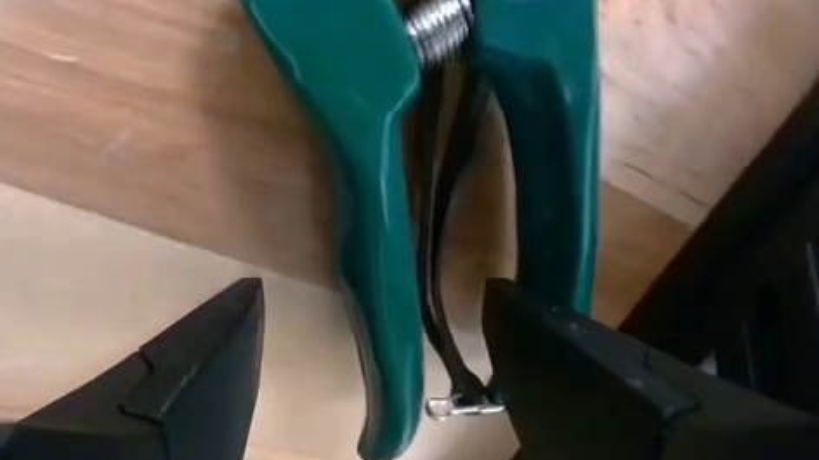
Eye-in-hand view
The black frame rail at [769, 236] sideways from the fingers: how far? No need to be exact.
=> Estimate: 84mm to the right.
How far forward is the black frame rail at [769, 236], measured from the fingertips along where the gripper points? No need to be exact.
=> Approx. 16mm.
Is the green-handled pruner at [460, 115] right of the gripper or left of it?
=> I'm going with right.
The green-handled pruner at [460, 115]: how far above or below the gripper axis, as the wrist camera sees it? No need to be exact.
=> Approximately 36mm up.
